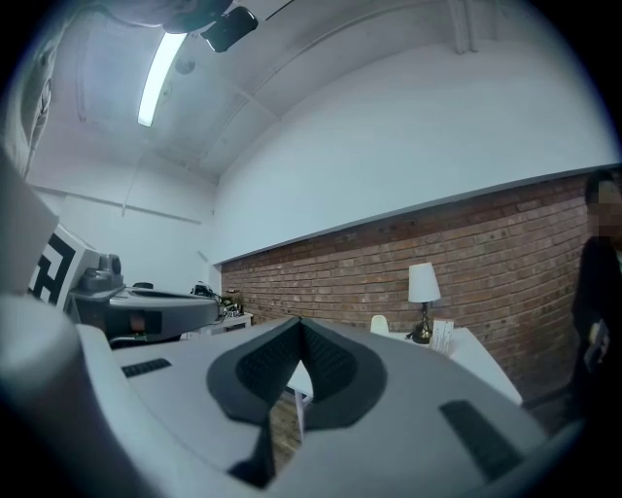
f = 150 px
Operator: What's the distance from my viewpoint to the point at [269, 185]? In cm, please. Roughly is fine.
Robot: 136 cm
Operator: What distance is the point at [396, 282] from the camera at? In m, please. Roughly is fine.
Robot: 0.77 m
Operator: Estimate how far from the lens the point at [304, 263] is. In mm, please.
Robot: 1183 mm
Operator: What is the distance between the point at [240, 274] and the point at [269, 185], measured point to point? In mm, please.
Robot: 1134 mm
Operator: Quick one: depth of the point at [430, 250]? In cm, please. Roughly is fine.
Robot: 67 cm
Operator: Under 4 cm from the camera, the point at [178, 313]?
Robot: no
